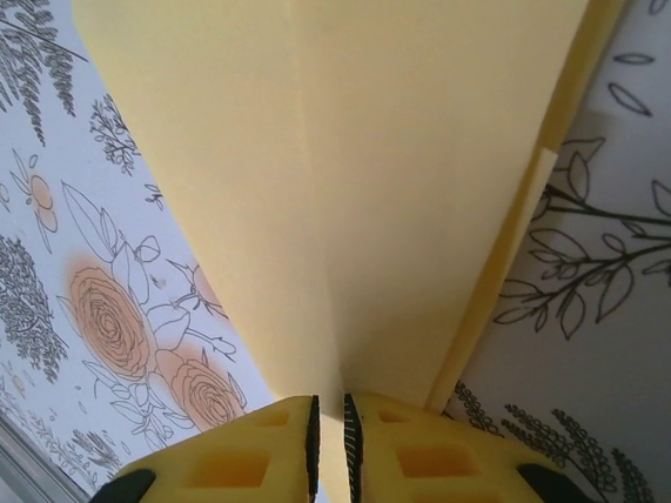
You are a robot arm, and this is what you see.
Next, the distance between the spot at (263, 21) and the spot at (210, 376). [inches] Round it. around 3 inches
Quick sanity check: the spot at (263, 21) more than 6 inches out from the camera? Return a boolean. false
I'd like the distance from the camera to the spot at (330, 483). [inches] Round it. around 4 inches
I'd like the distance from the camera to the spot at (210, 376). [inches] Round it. around 5 inches
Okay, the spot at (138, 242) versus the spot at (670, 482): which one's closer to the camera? the spot at (670, 482)
